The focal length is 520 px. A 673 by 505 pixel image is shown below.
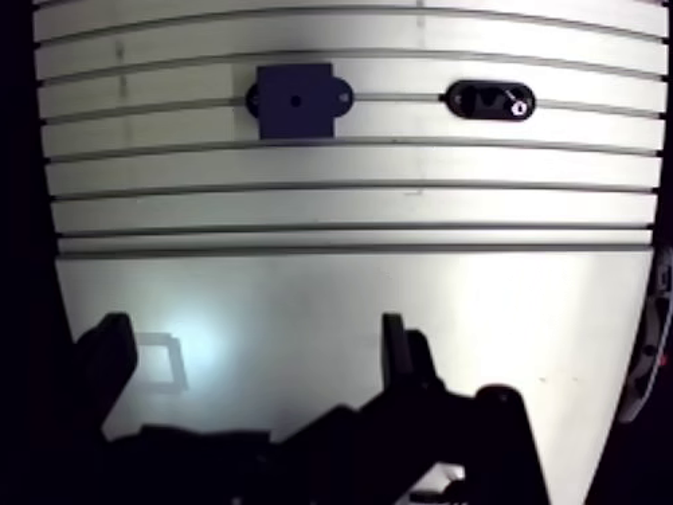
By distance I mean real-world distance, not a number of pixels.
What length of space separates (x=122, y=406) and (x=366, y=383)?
35.4 cm

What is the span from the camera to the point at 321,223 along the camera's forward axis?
60.3 cm

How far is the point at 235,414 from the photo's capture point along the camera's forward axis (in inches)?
26.81

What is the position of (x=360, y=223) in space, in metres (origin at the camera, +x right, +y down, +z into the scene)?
(0.028, -0.034, 0.604)

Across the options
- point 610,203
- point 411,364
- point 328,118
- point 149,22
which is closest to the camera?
point 411,364

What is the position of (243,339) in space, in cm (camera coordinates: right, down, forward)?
(-11.8, 10.9, 64.0)

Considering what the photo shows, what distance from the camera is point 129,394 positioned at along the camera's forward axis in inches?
26.44

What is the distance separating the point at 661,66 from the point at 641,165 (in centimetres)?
13.5

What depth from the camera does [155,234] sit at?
609 millimetres

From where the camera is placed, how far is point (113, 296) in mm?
618

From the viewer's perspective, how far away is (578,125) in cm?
55.8

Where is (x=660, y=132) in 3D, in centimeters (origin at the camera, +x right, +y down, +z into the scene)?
(41.7, -15.9, 55.7)

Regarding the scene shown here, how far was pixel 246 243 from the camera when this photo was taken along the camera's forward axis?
2.001ft

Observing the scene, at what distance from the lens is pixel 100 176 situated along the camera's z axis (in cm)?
58.1

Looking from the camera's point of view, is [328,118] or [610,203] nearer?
[328,118]

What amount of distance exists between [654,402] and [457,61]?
1.977 metres

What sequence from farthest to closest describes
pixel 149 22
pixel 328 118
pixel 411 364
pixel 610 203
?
pixel 610 203 → pixel 149 22 → pixel 328 118 → pixel 411 364

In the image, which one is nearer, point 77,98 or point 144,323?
point 77,98

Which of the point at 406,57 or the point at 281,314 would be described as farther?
the point at 281,314

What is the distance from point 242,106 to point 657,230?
0.566 m

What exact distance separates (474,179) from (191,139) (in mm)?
332

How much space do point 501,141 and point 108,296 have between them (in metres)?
0.523

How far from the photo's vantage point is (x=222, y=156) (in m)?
0.576
